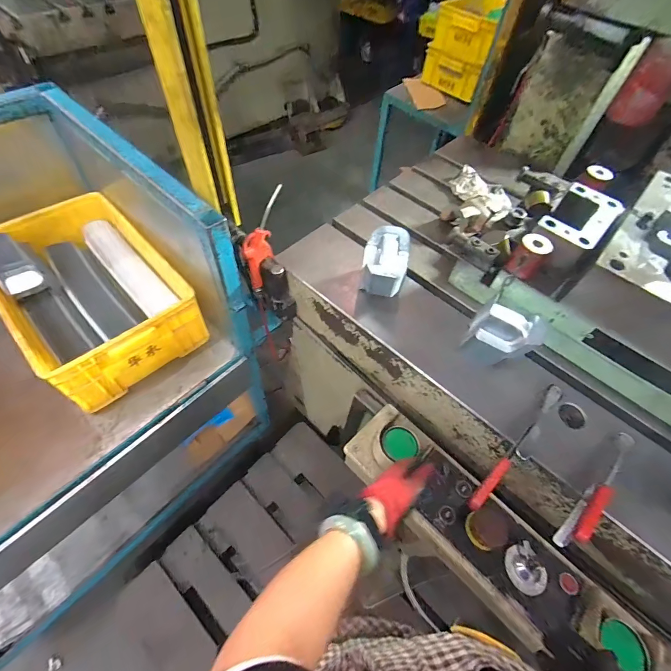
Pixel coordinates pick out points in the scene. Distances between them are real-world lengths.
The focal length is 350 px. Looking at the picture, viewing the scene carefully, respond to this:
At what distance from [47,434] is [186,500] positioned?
1.644 ft

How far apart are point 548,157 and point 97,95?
1999mm

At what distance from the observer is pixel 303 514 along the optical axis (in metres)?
1.19

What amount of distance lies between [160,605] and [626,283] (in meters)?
1.41

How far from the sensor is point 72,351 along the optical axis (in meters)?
0.77

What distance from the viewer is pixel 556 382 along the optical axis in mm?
655

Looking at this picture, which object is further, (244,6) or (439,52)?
(244,6)

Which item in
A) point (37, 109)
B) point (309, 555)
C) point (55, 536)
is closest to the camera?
point (309, 555)

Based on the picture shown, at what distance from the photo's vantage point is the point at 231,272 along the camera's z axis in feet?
2.25

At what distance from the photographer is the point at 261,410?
1262 mm

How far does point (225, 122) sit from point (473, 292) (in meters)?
2.36

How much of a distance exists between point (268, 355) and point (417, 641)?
119.0 centimetres

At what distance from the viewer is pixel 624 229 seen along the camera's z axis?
61.2cm

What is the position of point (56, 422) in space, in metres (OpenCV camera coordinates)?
(-0.687, 0.214, 0.866)

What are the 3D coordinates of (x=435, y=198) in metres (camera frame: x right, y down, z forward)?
(0.264, -0.361, 0.926)

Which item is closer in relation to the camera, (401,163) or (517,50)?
(517,50)

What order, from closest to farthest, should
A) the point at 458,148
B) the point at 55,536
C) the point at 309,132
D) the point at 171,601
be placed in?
the point at 55,536, the point at 171,601, the point at 458,148, the point at 309,132

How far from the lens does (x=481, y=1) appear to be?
1.36 m

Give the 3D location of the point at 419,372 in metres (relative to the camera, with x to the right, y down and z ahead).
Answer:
(0.150, 0.066, 0.628)

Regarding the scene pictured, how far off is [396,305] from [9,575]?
1129 mm

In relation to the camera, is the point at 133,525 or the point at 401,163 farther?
the point at 401,163

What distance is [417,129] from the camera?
4.583ft

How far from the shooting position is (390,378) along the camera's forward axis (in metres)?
0.71
